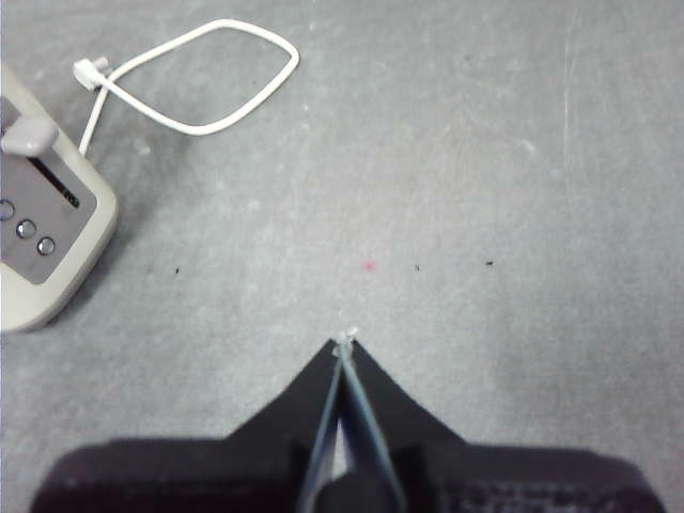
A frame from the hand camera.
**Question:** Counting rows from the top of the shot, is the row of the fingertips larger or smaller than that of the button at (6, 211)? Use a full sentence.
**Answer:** The row number is larger for the fingertips.

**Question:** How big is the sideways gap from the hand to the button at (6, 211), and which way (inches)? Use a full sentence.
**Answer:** The side offset from the fingertips to the button at (6, 211) works out to 8.8 inches to the left.

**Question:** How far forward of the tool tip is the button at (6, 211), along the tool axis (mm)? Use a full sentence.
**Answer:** In the gripper's forward direction, the gap from the tips to the button at (6, 211) measures 188 millimeters.

